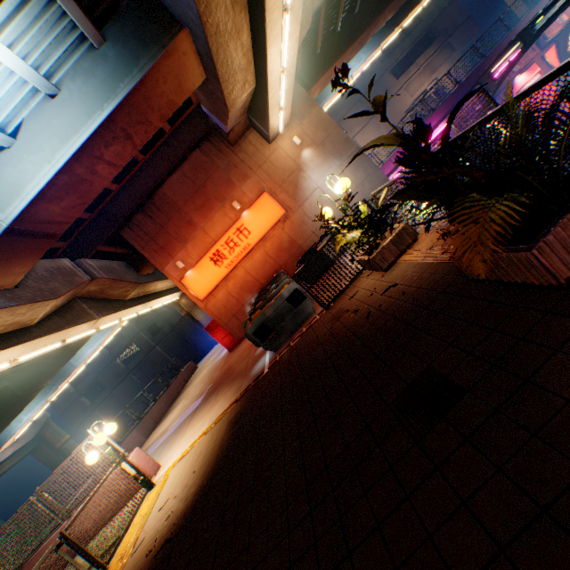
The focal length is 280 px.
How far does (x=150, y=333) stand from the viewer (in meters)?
41.6

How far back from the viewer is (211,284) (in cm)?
1549

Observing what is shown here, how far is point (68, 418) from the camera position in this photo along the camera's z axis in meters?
41.0

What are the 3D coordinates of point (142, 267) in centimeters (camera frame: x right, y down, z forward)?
(-942, -115, 1891)

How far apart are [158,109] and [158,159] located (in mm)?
6900

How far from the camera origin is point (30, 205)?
7.79 metres

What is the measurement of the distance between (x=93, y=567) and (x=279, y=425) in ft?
28.7

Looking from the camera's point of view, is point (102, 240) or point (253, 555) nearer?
point (253, 555)

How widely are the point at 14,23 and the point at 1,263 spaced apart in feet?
20.2

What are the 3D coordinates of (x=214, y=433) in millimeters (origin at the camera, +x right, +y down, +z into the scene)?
(-1710, 3581, 6883)

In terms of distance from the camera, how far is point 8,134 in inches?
295

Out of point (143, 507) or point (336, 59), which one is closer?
point (143, 507)

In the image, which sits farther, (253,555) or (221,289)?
(221,289)

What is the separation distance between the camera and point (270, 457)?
12.9 feet

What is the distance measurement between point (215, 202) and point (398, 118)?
119ft

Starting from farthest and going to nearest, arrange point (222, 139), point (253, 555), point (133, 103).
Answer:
point (222, 139)
point (133, 103)
point (253, 555)

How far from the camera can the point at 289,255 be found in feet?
51.5

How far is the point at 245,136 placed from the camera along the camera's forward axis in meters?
15.1

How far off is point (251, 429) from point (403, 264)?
417 centimetres

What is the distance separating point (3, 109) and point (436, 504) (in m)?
11.2

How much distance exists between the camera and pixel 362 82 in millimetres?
38938

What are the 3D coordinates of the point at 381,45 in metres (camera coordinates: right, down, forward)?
(8.03, -19.88, 23.69)

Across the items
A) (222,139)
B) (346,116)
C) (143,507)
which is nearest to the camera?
(143,507)
